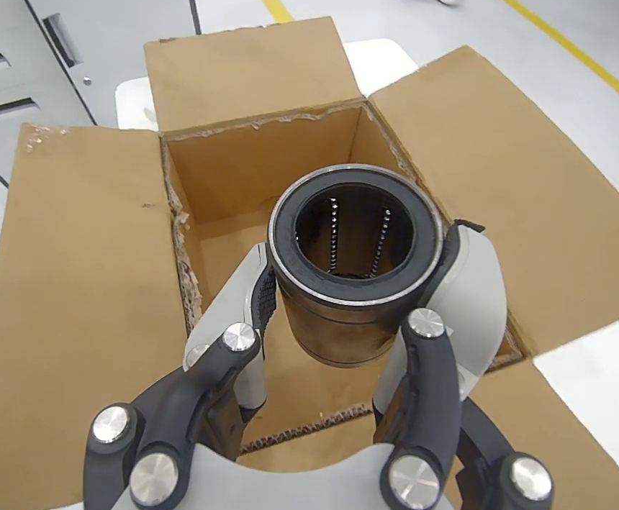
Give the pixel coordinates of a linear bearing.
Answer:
(340,323)

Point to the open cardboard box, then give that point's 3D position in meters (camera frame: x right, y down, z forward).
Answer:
[239,163], at (-0.085, -0.107, 0.414)

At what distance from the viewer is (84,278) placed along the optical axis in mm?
248

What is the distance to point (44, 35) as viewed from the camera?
74.2 centimetres

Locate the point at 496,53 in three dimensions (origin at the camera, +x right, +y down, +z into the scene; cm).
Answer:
(103.4, -109.5, 184.5)

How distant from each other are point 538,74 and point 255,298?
7.469 feet

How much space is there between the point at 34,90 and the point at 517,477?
1217mm

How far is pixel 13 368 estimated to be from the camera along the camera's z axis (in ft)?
0.680

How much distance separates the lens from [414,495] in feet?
0.202

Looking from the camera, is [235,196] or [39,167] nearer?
[39,167]

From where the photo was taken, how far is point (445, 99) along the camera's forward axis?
0.353m

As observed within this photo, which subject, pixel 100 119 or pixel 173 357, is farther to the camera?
pixel 100 119

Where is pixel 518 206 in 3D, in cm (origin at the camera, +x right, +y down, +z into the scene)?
(17.4, -3.8, 29.6)

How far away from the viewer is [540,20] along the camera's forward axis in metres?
2.047

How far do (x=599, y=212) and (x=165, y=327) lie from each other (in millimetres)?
340

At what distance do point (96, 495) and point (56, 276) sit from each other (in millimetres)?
226

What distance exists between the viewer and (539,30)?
198.8 cm

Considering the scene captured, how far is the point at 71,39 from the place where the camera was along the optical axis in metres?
0.761

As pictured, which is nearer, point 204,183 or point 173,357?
point 173,357
